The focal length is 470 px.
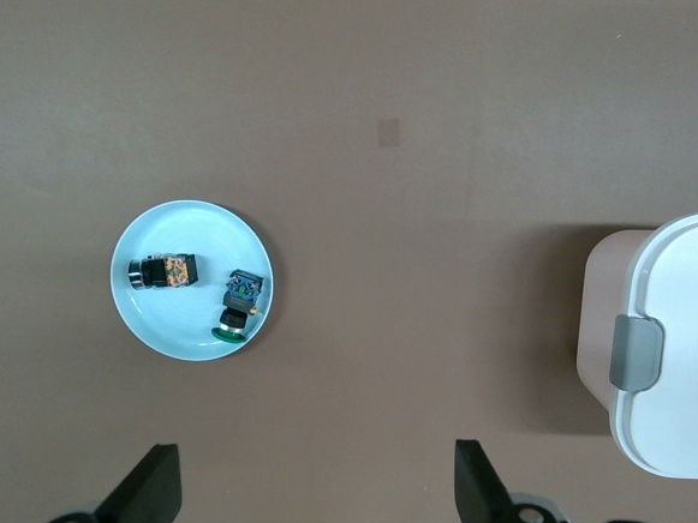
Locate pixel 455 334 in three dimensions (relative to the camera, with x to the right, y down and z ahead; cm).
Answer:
(12.5, 8.5, 54.1)

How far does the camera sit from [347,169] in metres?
0.521

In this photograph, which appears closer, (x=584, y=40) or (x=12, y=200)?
(x=584, y=40)

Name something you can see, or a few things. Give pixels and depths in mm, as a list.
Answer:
- plate (191,330): 547 mm

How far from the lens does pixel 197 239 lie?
53.4 centimetres

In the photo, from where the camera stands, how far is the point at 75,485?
0.578 m

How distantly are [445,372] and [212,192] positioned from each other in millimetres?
341

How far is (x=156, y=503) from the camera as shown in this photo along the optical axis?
13.0 cm

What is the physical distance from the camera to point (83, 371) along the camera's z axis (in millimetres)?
559

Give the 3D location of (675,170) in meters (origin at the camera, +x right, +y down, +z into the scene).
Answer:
(0.361, -0.100, 0.512)

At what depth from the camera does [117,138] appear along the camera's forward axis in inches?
20.62

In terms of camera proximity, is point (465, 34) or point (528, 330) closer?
point (465, 34)

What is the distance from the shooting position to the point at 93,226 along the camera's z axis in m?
0.537

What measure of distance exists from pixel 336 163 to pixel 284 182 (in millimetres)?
63

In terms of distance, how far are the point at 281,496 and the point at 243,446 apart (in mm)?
81

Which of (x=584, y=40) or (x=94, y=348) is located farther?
(x=94, y=348)

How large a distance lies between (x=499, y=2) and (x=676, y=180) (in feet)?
0.903

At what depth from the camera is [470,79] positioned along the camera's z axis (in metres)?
0.506
